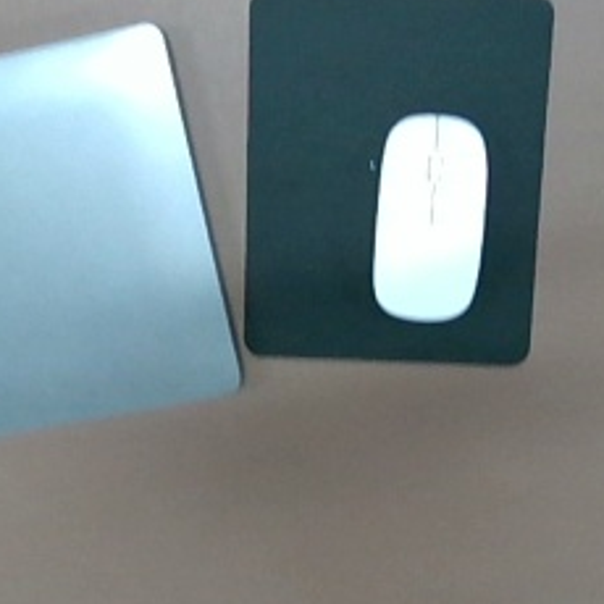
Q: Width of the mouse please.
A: about 5.9 cm
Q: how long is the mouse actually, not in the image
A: about 11.7 cm
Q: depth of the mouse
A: about 56.3 cm
